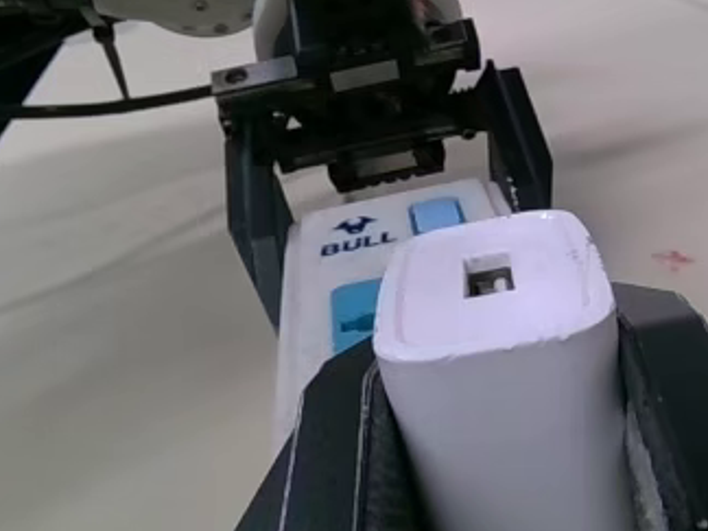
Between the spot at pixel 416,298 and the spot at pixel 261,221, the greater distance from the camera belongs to the spot at pixel 261,221.
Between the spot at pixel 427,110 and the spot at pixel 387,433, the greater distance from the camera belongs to the spot at pixel 427,110.
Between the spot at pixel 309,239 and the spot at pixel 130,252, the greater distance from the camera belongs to the spot at pixel 130,252.
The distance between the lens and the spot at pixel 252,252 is 22.7 centimetres.
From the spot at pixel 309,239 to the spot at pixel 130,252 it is 14.2 centimetres.
